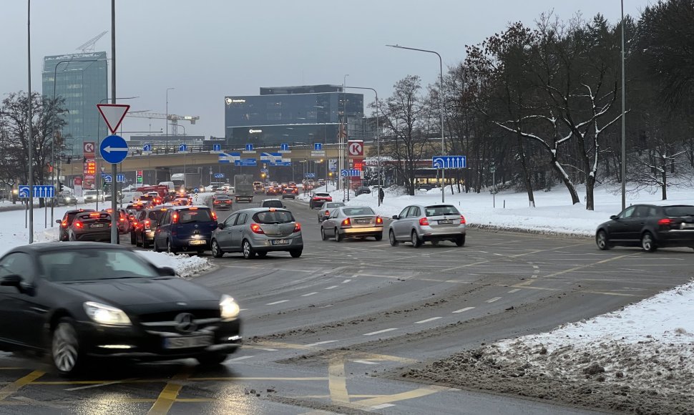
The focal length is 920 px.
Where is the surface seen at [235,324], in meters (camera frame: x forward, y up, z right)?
(9.84, -1.25, -1.19)

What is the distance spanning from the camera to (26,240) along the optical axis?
44969 millimetres

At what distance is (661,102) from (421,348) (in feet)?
131

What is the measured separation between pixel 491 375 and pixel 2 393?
4.72 meters

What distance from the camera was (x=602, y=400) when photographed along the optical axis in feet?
26.3

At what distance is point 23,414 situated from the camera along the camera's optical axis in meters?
7.57

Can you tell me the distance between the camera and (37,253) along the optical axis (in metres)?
10.5

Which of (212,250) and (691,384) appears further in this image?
(212,250)

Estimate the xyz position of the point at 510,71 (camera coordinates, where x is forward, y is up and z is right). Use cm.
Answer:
(5919, 871, 1051)

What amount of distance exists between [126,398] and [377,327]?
5.76m

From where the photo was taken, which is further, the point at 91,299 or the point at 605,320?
the point at 605,320

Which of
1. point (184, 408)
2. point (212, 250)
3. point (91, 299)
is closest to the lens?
point (184, 408)

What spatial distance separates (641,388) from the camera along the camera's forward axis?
839cm

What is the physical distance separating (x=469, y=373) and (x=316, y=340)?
3.16 metres

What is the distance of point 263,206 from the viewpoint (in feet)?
187

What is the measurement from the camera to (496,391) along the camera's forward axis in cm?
856

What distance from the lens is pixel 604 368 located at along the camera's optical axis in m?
9.23

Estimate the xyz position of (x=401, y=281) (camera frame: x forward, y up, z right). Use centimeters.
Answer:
(2077, -167, 122)

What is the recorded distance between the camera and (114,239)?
2036cm

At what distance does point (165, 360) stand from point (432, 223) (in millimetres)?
24561

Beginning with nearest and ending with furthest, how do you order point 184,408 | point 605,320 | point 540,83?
point 184,408 < point 605,320 < point 540,83

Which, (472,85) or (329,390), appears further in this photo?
(472,85)

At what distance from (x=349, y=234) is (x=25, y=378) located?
1175 inches
